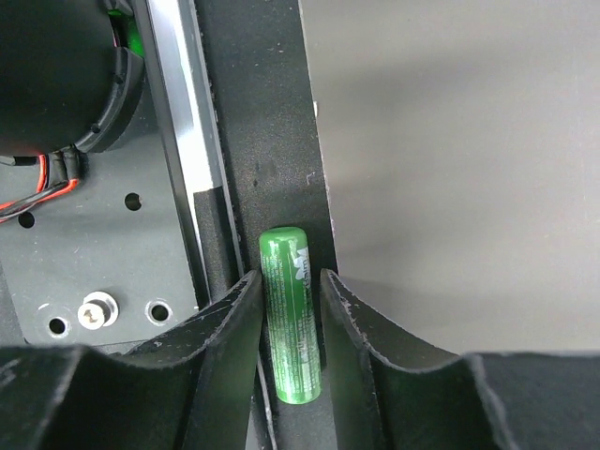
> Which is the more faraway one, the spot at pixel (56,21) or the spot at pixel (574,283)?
spot at pixel (574,283)
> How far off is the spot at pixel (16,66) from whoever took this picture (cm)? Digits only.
8.0
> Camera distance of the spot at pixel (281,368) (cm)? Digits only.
13.8
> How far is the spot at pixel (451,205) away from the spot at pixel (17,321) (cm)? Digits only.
16.6
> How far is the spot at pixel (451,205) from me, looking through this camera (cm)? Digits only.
12.6
